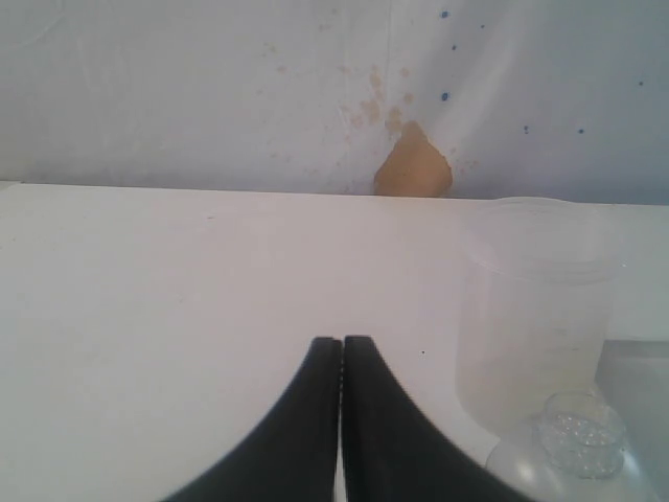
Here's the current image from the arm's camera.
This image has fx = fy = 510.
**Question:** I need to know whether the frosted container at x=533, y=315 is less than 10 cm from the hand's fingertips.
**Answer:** No.

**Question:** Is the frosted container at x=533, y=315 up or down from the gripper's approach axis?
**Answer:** Down.

